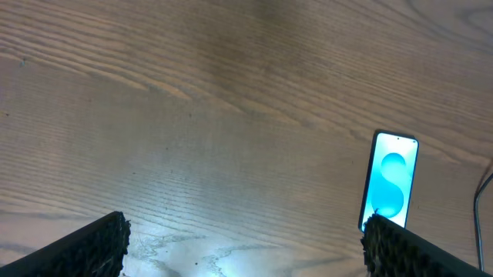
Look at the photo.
Q: how far are the fingertips from the phone at [394, 146], in centimetres? Just the number.
37.2
